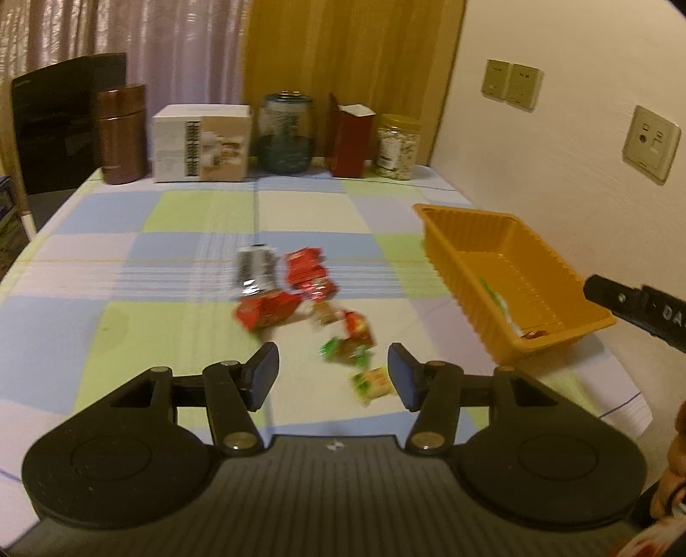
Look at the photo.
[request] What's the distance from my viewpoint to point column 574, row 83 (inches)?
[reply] Along the camera's viewing axis, point column 574, row 83 is 13.9 inches out.
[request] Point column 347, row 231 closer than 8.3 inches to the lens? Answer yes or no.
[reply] no
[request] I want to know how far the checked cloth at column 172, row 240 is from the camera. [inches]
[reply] The checked cloth at column 172, row 240 is at a depth of 16.1 inches.
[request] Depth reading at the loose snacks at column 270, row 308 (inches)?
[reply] The distance from the camera to the loose snacks at column 270, row 308 is 11.9 inches.
